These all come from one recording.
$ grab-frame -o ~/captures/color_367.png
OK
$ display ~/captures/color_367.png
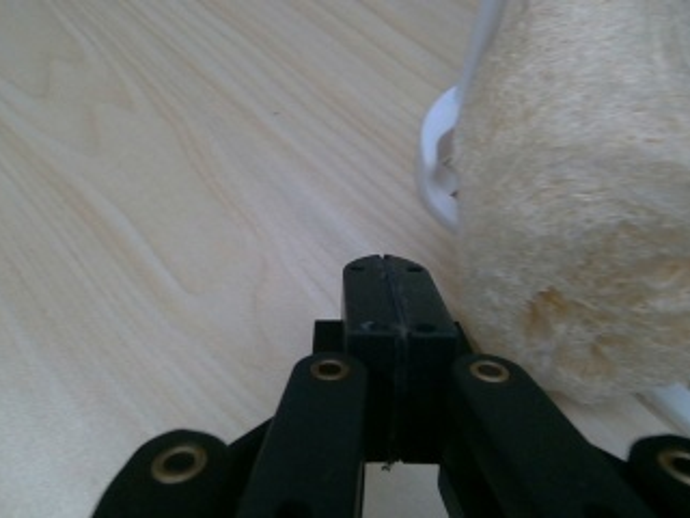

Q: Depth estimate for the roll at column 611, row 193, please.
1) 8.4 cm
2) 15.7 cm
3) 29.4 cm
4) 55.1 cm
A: 1
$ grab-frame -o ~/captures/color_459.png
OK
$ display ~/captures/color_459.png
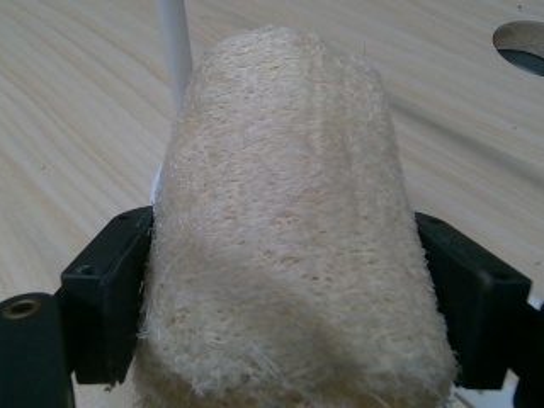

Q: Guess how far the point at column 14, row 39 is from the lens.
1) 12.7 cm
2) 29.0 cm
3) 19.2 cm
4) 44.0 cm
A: 3
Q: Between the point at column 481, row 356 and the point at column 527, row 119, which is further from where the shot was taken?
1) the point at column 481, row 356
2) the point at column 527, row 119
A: 2
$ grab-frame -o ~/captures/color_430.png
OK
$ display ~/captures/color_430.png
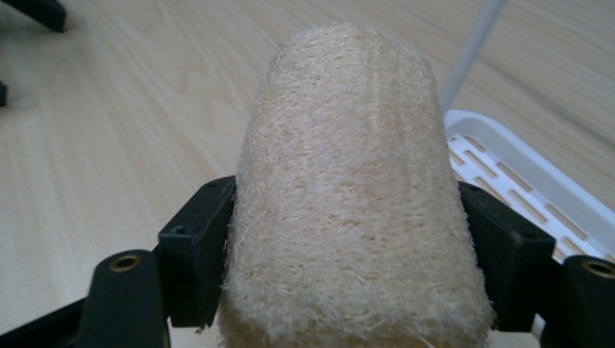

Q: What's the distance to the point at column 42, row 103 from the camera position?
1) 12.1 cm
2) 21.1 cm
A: 2
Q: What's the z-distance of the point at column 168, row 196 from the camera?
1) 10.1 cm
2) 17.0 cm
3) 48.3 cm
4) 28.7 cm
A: 2
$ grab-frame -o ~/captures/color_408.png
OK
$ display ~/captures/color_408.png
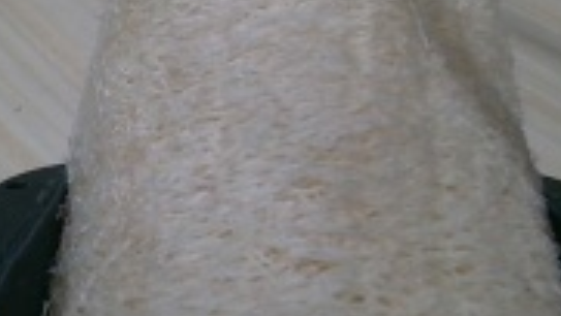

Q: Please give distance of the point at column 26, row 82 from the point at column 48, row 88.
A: 0.8 cm
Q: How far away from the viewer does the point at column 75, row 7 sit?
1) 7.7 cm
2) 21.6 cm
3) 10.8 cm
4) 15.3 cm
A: 2
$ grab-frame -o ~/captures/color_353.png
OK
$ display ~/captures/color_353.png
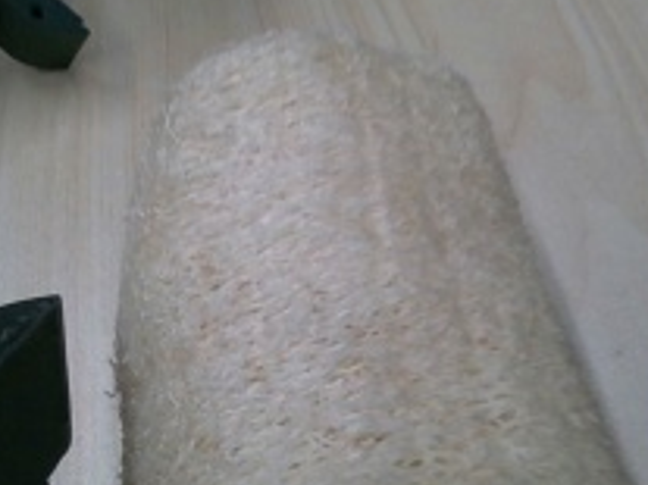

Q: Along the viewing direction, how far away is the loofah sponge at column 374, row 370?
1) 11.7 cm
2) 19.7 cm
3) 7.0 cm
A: 3
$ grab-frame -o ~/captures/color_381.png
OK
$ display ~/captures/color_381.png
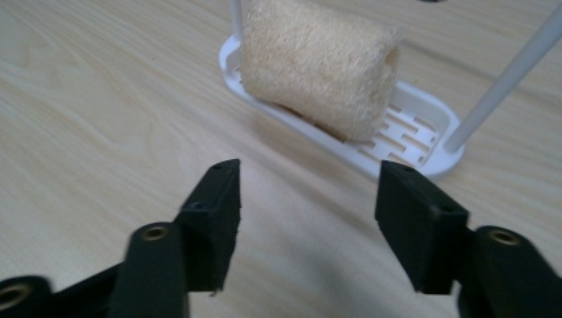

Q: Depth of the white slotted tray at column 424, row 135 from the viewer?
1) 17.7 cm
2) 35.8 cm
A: 1
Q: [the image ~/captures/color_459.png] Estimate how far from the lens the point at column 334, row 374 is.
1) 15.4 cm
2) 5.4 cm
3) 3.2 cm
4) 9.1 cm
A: 2
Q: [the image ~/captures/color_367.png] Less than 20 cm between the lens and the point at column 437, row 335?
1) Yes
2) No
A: 1
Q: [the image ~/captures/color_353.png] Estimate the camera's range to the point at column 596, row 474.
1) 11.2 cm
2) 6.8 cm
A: 2
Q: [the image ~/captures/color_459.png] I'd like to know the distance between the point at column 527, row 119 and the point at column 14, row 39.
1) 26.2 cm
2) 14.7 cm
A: 1
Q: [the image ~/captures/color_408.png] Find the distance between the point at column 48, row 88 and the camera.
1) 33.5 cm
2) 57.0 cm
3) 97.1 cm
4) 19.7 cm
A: 4
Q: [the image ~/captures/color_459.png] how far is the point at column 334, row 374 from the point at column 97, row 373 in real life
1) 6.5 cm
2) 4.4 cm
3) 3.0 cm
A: 2
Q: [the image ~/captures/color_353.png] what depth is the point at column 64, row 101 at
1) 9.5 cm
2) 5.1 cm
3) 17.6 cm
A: 3
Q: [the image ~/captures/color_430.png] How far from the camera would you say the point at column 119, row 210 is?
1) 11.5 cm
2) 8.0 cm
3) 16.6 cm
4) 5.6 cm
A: 3
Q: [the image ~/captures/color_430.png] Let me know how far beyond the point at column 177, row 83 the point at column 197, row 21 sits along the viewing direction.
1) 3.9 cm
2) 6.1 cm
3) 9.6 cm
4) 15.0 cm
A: 1
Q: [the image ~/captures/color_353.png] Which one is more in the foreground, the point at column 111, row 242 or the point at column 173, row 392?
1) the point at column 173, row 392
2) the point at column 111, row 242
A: 1
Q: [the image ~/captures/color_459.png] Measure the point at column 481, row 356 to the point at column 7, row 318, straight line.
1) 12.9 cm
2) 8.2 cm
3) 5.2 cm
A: 2
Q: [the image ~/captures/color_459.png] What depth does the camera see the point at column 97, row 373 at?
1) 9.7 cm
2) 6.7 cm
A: 2
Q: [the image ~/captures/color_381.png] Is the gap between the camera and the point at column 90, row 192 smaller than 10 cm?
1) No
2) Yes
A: 1
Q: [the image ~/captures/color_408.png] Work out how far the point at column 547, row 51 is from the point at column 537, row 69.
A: 0.9 cm
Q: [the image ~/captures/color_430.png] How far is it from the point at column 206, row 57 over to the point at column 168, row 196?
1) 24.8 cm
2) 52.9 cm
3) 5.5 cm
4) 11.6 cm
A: 4
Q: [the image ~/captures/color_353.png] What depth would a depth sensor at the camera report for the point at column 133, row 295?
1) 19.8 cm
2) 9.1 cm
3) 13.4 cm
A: 2
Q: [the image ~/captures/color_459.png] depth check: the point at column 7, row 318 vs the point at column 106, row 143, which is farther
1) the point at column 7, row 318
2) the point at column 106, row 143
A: 2
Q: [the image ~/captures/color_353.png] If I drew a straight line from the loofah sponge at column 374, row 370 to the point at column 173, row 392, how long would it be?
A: 2.4 cm
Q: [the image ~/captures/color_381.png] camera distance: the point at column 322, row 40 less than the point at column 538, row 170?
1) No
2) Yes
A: 2
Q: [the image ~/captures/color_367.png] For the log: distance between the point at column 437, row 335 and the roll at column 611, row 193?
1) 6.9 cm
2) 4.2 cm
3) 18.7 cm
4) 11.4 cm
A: 2
